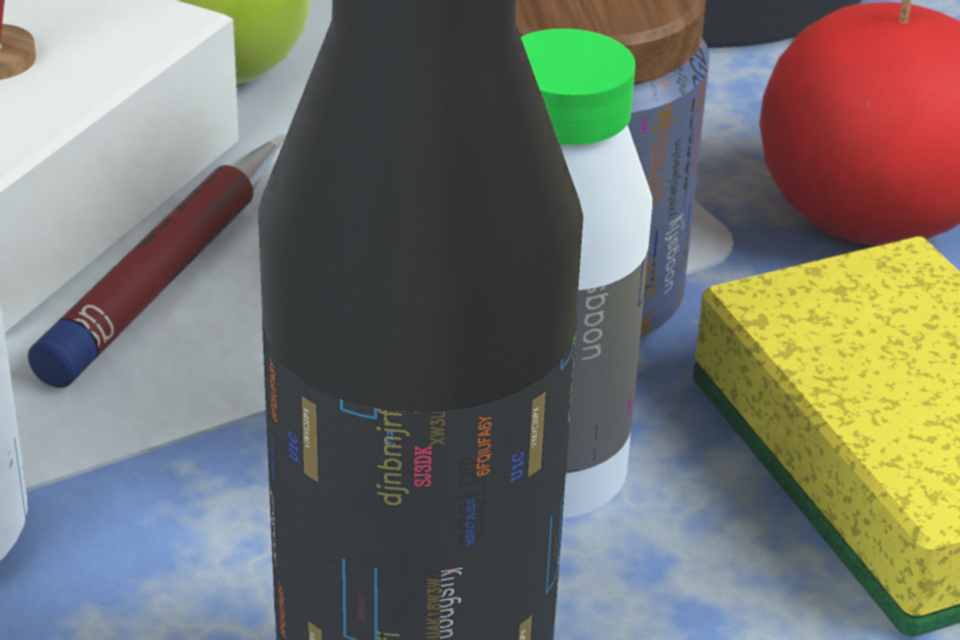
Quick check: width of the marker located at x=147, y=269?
Somewhere near 14 millimetres.
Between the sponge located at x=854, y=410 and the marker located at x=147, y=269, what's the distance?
I'd say 201 millimetres.
